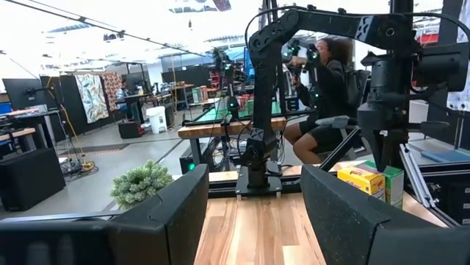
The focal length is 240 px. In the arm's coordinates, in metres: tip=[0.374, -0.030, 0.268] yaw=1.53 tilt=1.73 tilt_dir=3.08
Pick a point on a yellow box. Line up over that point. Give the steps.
Yellow box: at (368, 180)
Spot straight below the gripper: below the picture
Offset right in the picture ≈ 0.208 m
Offset up in the picture ≈ 0.296 m
Picture right, in the arm's axes = (cos(yaw), sin(yaw)) = (cos(1.53), sin(1.53)) = (0.041, 0.999)
Picture up, in the arm's axes = (-sin(yaw), cos(yaw)) = (-0.999, 0.041)
Move = offset right × picture right + offset up × picture up = 0.208 × (0.041, 0.999) + 0.296 × (-0.999, 0.041) = (-0.287, 0.220) m
Target = tip + move = (0.374, -0.030) + (-0.287, 0.220) = (0.087, 0.190) m
Distance to move = √((-0.287)² + 0.220²) = 0.362 m
Lined up before moving (within 0.02 m)? 0.362 ≥ 0.02, so no
